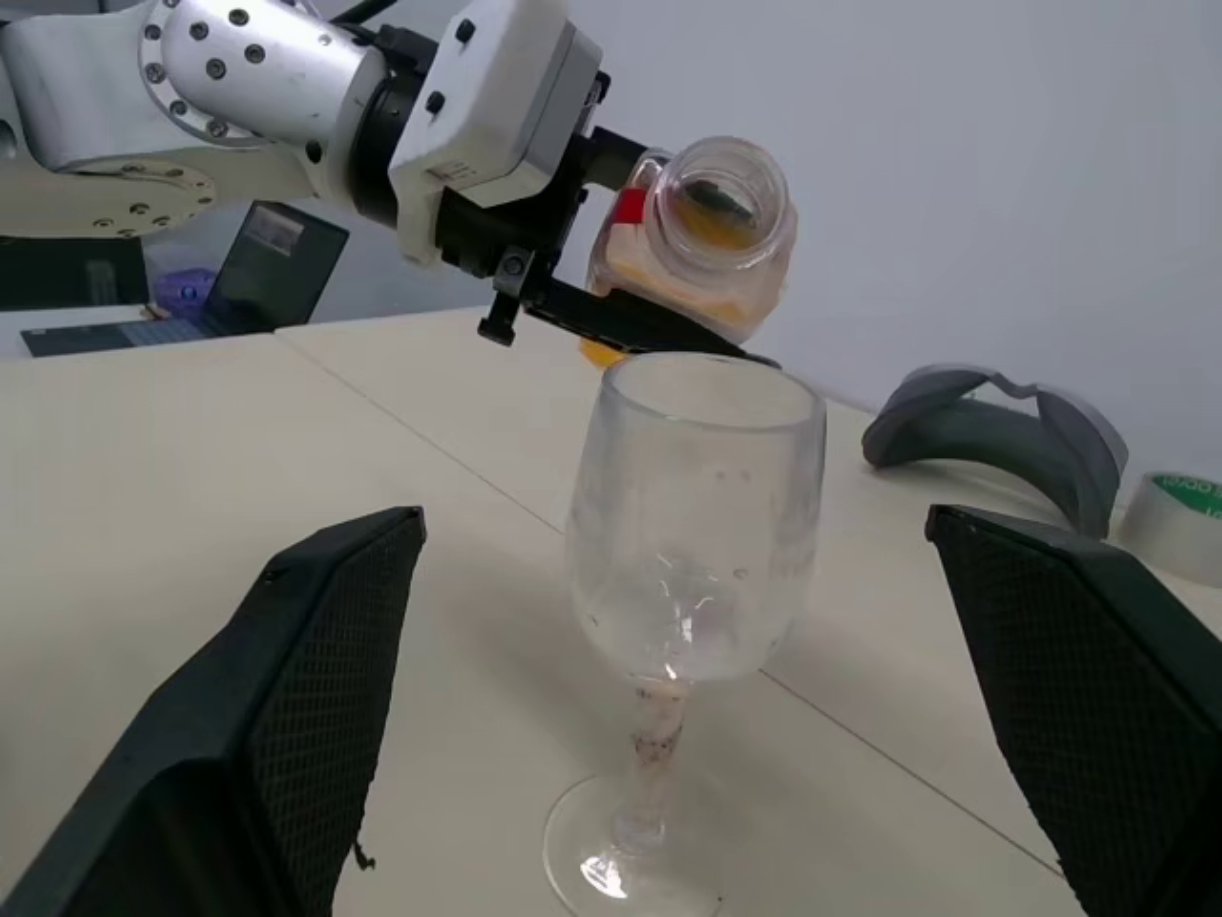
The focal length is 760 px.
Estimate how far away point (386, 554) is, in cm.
8.8
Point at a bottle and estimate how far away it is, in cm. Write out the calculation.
Location: (697, 237)
Edge pixels: (616, 198), (790, 259)
Apparent span = sqrt((790 - 616)^2 + (259 - 198)^2) = 184 px
Physical span: about 5.2 cm
Distance from the camera = focal length * physical span / apparent span = 760 * 5.2 / 184 = 21.5 cm
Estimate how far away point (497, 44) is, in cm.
17.8
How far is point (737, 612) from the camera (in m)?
0.20
